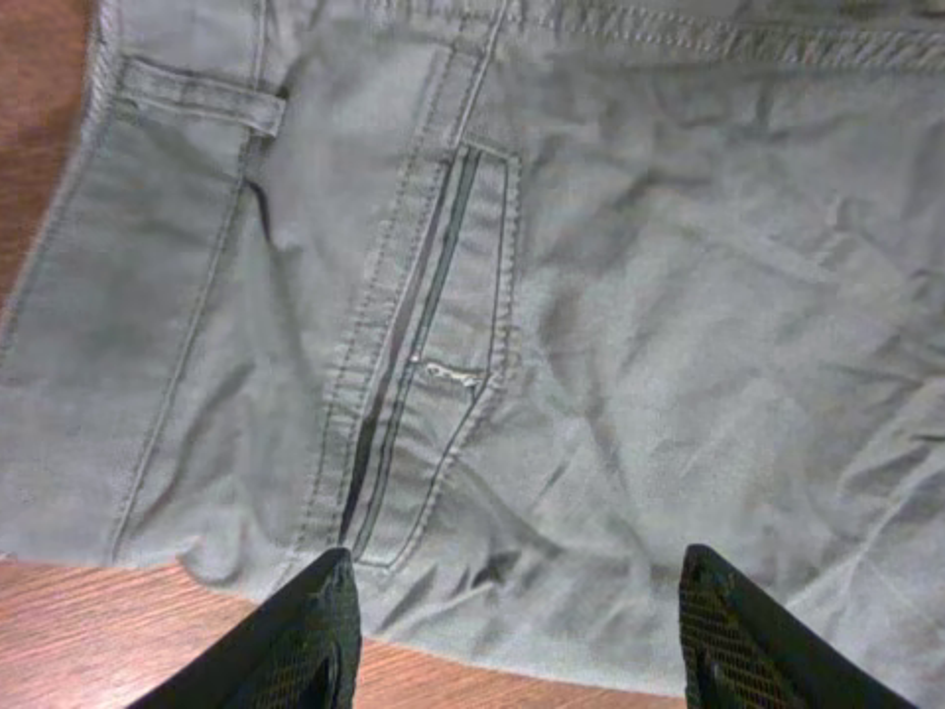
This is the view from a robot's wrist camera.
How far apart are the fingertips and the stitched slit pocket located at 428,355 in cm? 10.4
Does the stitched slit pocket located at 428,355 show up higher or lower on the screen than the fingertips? higher
